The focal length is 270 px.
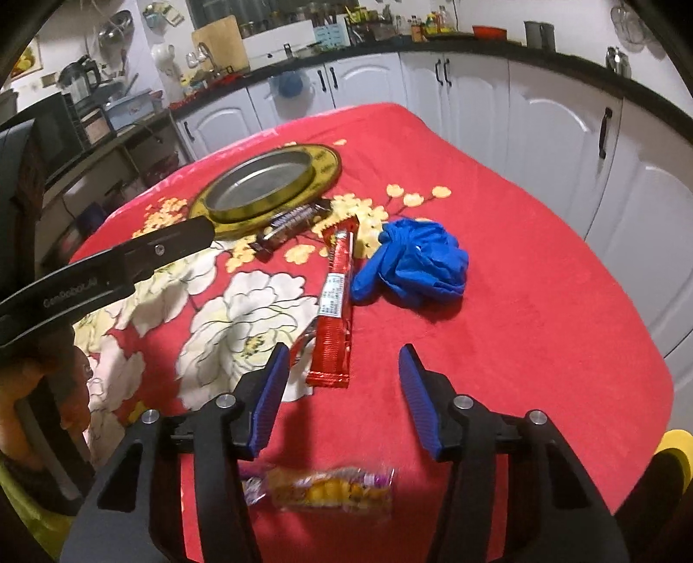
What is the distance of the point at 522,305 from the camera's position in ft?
0.455

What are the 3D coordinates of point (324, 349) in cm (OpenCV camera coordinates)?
(-1.1, 3.5, 13.9)

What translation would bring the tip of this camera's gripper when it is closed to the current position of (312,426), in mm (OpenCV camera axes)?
(-18, 37, -6)

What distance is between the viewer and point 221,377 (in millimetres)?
148

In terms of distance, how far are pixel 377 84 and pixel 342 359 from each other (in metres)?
1.506

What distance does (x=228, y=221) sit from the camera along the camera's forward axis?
9.84 inches

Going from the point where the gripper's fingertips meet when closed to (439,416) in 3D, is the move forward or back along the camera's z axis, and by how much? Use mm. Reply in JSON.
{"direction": "back", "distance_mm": 58}

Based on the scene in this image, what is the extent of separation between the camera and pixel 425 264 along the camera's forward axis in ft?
0.459

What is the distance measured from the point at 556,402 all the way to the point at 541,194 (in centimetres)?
77.8

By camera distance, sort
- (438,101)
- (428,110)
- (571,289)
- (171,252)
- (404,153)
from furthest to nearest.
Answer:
(428,110)
(438,101)
(404,153)
(571,289)
(171,252)

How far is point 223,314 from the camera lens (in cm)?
18.0

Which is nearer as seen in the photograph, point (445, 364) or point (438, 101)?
point (445, 364)

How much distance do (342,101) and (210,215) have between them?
1287mm

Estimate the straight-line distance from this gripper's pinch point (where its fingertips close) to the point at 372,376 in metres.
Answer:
0.020

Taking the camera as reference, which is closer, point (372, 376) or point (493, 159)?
point (372, 376)

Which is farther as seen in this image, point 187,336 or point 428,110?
point 428,110

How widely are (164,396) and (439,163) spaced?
32.3 centimetres

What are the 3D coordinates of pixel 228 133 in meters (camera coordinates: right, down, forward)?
(-0.627, -0.819, 1.172)

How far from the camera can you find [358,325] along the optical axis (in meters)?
0.157

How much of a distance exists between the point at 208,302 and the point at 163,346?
53mm

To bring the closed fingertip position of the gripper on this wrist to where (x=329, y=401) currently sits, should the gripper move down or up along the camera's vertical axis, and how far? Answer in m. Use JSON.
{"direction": "down", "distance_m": 0.025}

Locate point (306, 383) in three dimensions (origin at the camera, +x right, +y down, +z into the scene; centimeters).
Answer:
(-2.1, 5.5, 13.9)

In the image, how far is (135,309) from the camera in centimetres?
19.7

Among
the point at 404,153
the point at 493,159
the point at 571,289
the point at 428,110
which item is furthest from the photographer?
the point at 428,110

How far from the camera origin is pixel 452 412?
0.234 ft

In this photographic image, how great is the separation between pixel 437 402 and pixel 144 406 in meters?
0.194

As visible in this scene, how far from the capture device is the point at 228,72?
1.240m
